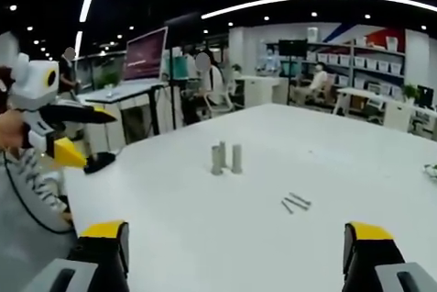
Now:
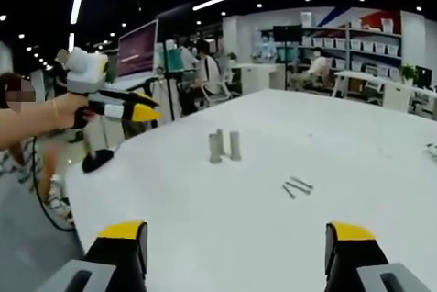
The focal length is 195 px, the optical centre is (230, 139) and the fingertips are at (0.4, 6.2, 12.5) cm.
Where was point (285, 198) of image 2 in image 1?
[284, 213]
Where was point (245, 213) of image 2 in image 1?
[245, 226]
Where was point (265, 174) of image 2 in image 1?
[265, 188]
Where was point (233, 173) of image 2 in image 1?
[234, 185]
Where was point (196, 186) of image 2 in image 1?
[196, 197]
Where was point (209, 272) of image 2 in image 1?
[205, 280]
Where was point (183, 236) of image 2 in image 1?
[180, 245]
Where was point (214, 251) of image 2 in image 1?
[212, 260]
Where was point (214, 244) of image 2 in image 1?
[212, 254]
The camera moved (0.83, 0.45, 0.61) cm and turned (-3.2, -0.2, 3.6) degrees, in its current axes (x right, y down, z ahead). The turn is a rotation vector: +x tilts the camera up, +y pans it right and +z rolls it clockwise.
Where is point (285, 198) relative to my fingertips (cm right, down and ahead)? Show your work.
Match in image 1: (284, 213)
Lens distortion: small
With the camera's turn undone = (284, 213) rotated by (3.2, 0.2, -3.6) degrees = (288, 197)
Parallax in x = 288 - 285 = 3 px, too small to triangulate
Estimated depth ≈ 30.9 cm
Right of the camera ≈ 9.3 cm
Down from the camera ≈ 9.8 cm
Offset = (right, down, depth) - fingertips = (9.3, 9.8, 30.9) - (0.4, 6.2, 12.5) = (8.9, 3.6, 18.4) cm
Would closing now pinch that exact spot? no
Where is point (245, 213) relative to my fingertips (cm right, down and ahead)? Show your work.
Match in image 1: (245, 226)
Lens distortion: small
With the camera's turn undone = (245, 226) rotated by (3.2, 0.2, -3.6) degrees = (250, 212)
Parallax in x = 250 - 245 = 5 px, too small to triangulate
Estimated depth ≈ 28.5 cm
Right of the camera ≈ 2.4 cm
Down from the camera ≈ 11.3 cm
Offset = (right, down, depth) - fingertips = (2.4, 11.3, 28.5) - (0.4, 6.2, 12.5) = (2.0, 5.1, 16.0) cm
Would closing now pinch that exact spot? no
